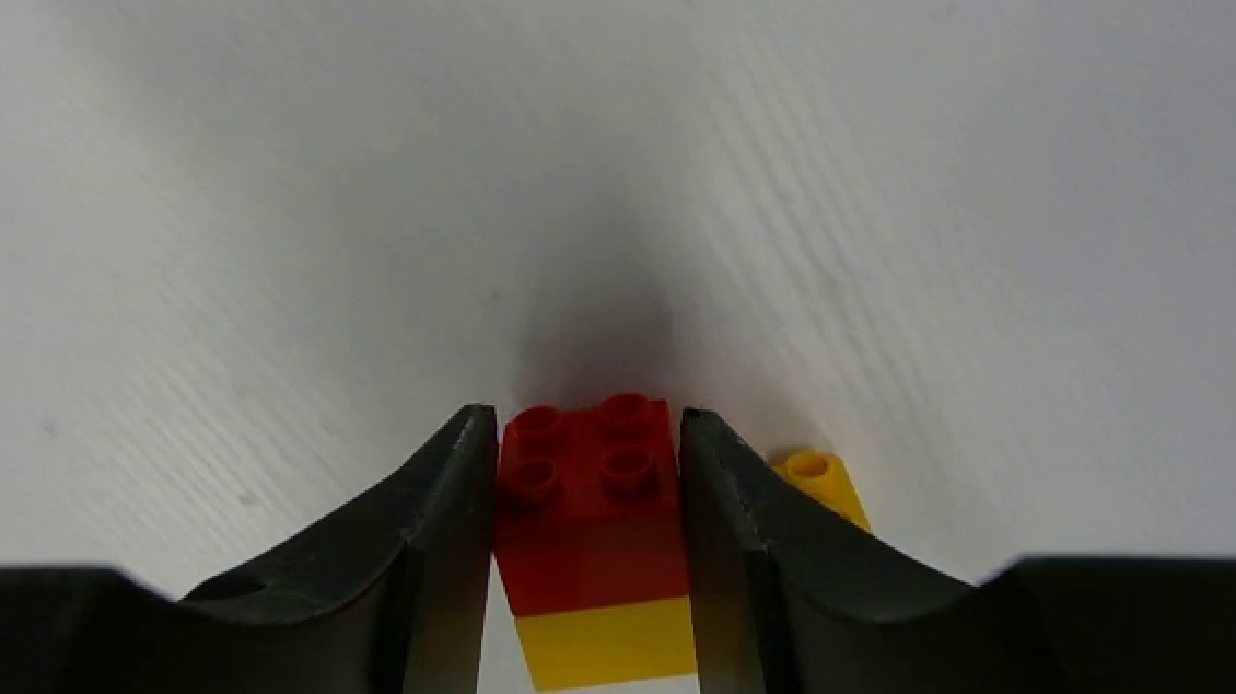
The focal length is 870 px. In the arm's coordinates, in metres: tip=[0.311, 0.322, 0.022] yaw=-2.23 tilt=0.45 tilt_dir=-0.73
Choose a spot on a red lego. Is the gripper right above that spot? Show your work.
Red lego: pixel (587, 533)
Spot straight below the gripper: (587, 425)
Offset right in the image ≈ -0.001 m
Offset up in the image ≈ -0.004 m
Image right, in the arm's axes = (cos(yaw), sin(yaw)) = (cos(-2.23), sin(-2.23)) = (-0.612, -0.790)
Image up, in the arm's axes = (-sin(yaw), cos(yaw)) = (0.790, -0.612)
Move = offset right * image right + offset up * image up = -0.001 * (-0.612, -0.790) + (-0.004) * (0.790, -0.612) = (-0.003, 0.003) m
Target = tip + move = (0.311, 0.322) + (-0.003, 0.003) = (0.308, 0.325) m
Length of the move = sqrt((-0.003)^2 + 0.003^2) = 0.004 m
Lined up (within 0.02 m)? 0.004 < 0.02, so yes
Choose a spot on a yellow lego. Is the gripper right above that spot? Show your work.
Yellow lego: pixel (622, 642)
Spot straight below the gripper: (587, 425)
Offset right in the image ≈ 0.004 m
Offset up in the image ≈ -0.027 m
Image right, in the arm's axes = (cos(yaw), sin(yaw)) = (cos(-2.23), sin(-2.23)) = (-0.612, -0.790)
Image up, in the arm's axes = (-sin(yaw), cos(yaw)) = (0.790, -0.612)
Move = offset right * image right + offset up * image up = 0.004 * (-0.612, -0.790) + (-0.027) * (0.790, -0.612) = (-0.024, 0.013) m
Target = tip + move = (0.311, 0.322) + (-0.024, 0.013) = (0.287, 0.335) m
Length of the move = sqrt((-0.024)^2 + 0.013^2) = 0.027 m
Lined up (within 0.02 m)? 0.027 >= 0.02, so no
